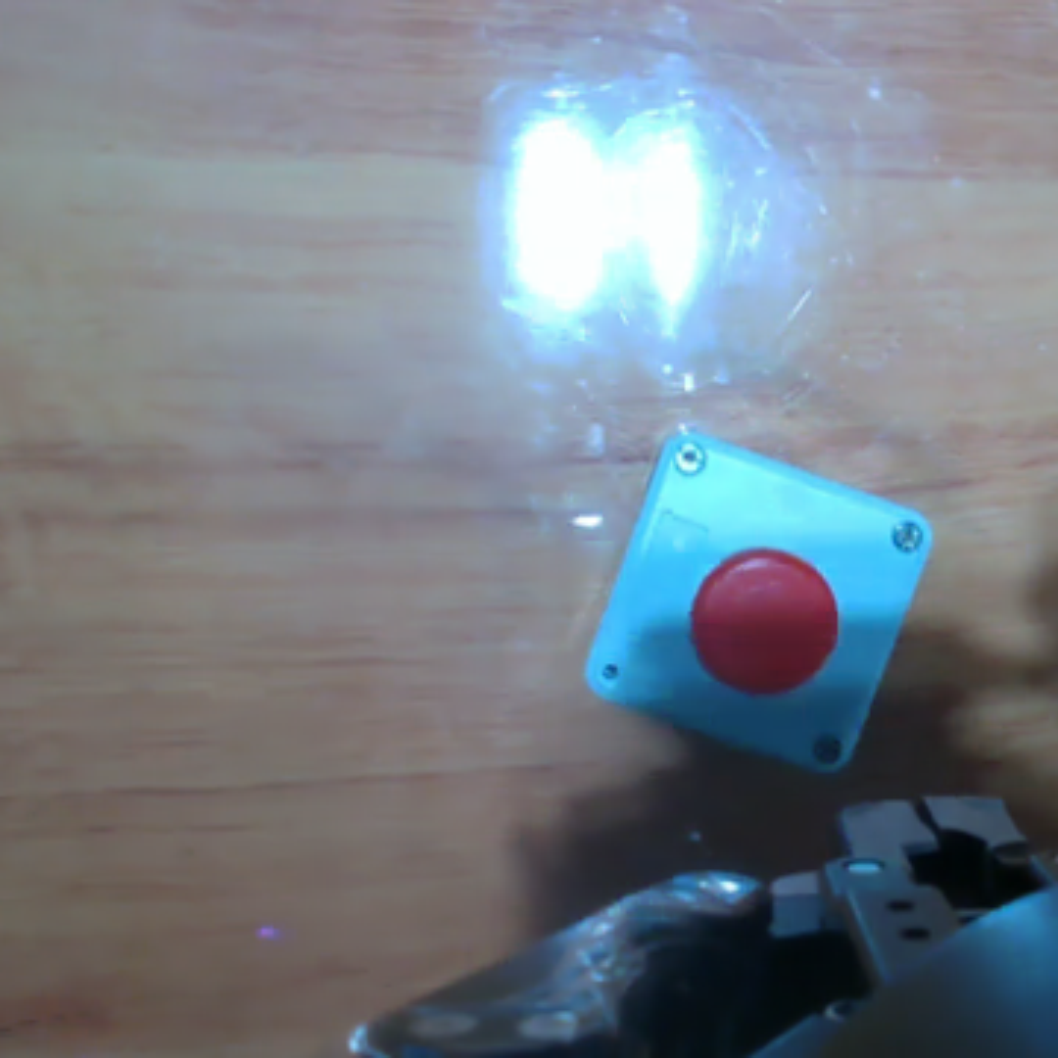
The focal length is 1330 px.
In this image, the depth of the button is roughly 12.2 inches.
The button measures 1.3 inches across.
